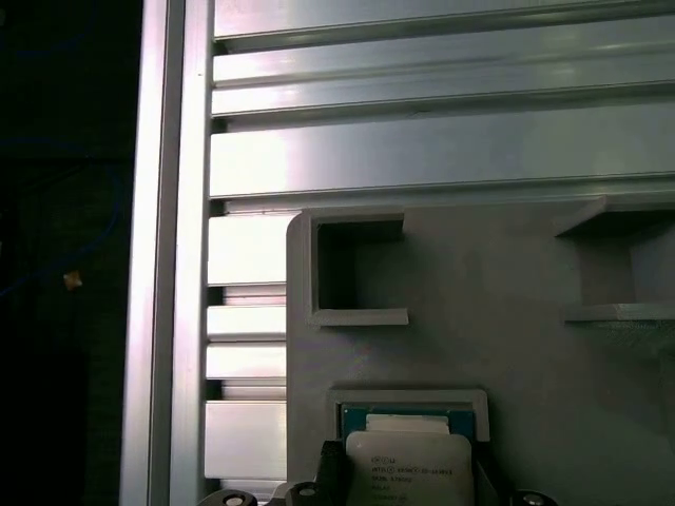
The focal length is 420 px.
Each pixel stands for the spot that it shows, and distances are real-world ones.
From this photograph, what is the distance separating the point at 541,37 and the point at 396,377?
0.157m

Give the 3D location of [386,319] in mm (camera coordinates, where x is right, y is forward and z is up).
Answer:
(14, 124, -18)

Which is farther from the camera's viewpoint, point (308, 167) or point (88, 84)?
point (88, 84)

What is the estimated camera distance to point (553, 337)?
0.503ft

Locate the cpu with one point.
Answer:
(408,464)

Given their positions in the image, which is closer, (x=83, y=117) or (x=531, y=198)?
(x=531, y=198)

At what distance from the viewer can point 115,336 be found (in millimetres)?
1143

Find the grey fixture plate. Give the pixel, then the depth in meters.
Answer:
[527, 349], 0.152 meters

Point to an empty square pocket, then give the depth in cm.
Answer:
[353, 269], 16.6 cm

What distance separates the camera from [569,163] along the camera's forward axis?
0.174 m

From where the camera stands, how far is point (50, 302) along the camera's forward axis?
115.6 cm

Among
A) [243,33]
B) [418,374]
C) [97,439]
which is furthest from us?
[97,439]

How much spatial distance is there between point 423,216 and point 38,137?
4.722ft

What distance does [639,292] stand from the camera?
0.520 feet

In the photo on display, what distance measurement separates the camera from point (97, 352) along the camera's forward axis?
3.740 ft

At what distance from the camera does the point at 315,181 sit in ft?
0.590

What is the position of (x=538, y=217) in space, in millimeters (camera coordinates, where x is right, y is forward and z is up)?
(79, 164, 16)

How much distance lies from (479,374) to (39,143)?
57.80 inches

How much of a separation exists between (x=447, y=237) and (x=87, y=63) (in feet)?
4.763

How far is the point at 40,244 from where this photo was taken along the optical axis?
1180mm
